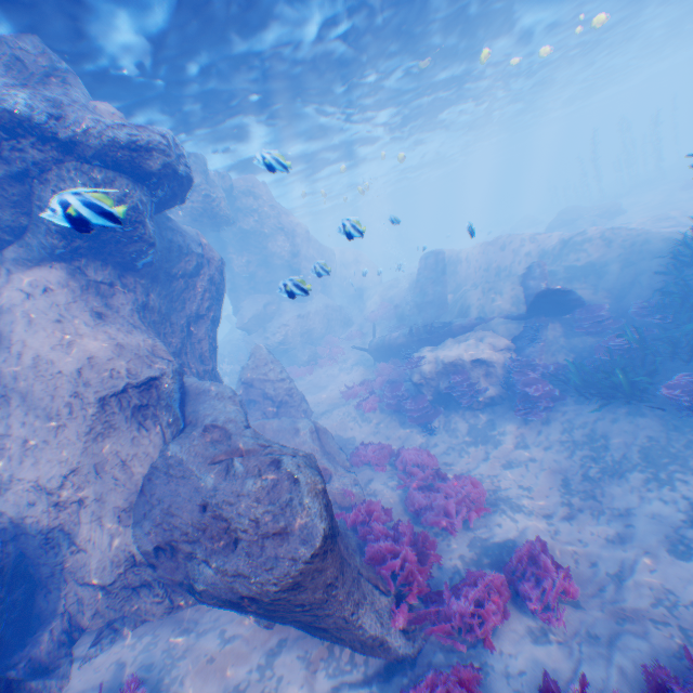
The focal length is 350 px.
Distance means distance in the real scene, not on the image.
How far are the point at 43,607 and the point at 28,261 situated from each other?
24.3 ft

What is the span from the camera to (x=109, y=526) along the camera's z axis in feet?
21.7

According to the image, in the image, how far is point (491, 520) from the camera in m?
8.38

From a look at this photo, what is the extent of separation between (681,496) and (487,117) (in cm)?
3898

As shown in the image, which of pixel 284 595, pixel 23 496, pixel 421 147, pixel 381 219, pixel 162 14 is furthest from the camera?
pixel 381 219

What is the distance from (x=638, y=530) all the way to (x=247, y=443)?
816cm

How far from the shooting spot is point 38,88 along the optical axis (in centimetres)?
753

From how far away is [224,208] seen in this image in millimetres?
17312

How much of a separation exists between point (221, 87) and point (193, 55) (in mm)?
2117

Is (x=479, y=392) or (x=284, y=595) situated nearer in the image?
(x=284, y=595)

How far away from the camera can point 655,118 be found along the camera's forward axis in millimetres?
35188

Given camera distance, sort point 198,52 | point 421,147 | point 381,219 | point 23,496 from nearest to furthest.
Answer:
point 23,496
point 198,52
point 421,147
point 381,219

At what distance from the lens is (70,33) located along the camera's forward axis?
802cm

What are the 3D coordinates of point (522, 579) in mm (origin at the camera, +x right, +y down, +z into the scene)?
(3114, 4130, 6133)

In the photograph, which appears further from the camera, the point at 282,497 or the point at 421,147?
the point at 421,147

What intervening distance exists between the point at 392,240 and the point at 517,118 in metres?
24.5

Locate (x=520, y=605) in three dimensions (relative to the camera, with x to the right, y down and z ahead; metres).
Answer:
(3.07, 4.58, 6.11)

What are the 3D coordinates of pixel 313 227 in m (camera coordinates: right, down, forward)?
(-6.61, -23.74, 69.38)

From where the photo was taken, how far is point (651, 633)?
5102 millimetres

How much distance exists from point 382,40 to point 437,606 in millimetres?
18166

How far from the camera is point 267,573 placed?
5355 mm

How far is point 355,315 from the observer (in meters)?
30.3
